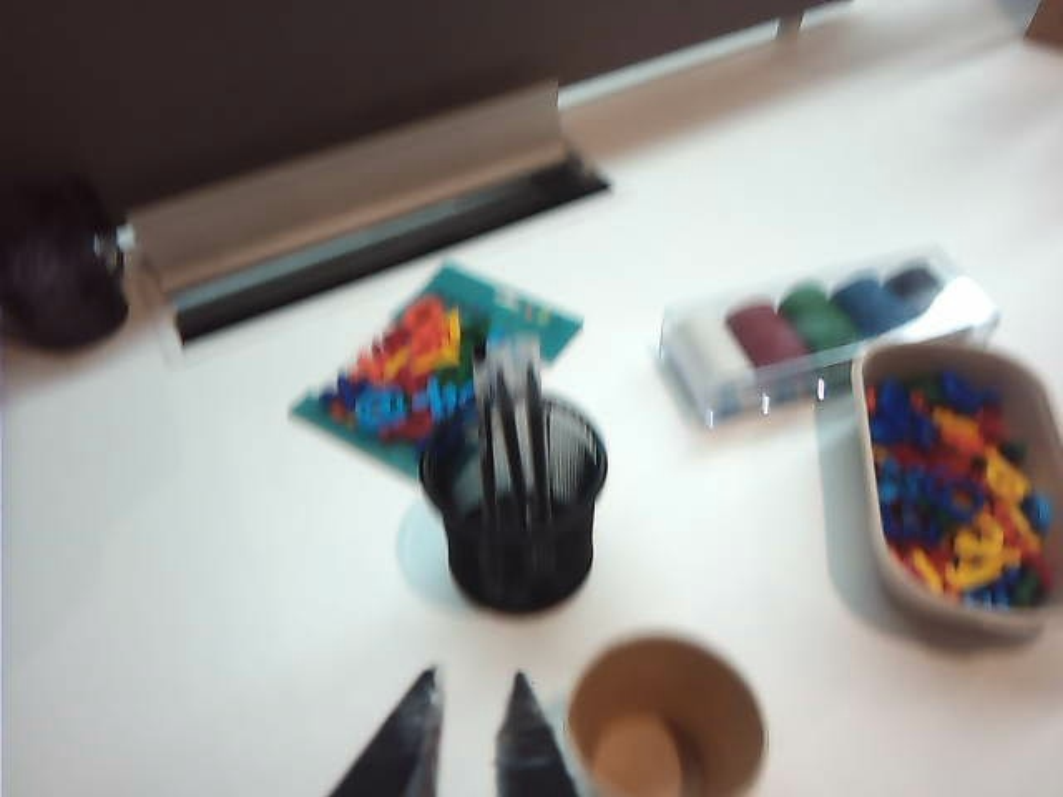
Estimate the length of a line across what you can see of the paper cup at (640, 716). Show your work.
Actual span ≈ 7.4 cm
Edges: (570, 716), (759, 716)
Apparent span = 759 − 570 = 189 px
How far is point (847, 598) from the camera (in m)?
0.416
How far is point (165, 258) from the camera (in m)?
0.588
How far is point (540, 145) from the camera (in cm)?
69.4
